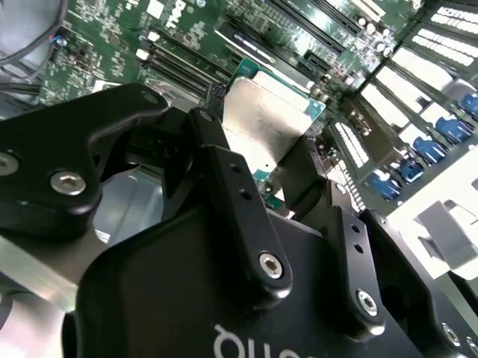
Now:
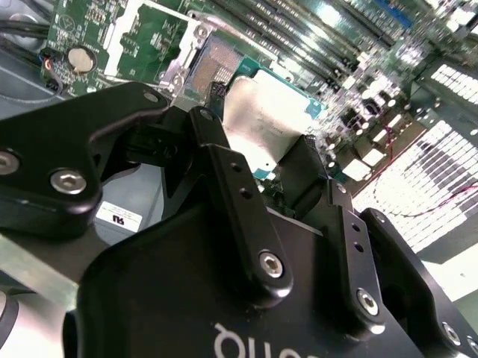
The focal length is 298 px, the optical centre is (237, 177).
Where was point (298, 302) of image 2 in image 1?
on the gripper
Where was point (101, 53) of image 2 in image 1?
hidden
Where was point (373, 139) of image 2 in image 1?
hidden
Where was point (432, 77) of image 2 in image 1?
[336, 125]
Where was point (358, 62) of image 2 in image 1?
hidden
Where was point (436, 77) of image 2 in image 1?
[338, 126]
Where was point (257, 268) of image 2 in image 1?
on the gripper
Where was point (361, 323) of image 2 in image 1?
on the gripper
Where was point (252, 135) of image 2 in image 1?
moved
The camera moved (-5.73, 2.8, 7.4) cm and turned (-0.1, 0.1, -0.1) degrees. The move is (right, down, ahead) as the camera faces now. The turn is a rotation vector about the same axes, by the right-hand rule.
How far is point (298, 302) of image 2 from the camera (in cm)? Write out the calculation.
Match in image 1: it moves with the camera, so can't triangulate
Estimated depth ≈ 7.2 cm
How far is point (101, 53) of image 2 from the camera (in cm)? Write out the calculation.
Match in image 1: hidden, so can't triangulate
Estimated depth ≈ 25.2 cm
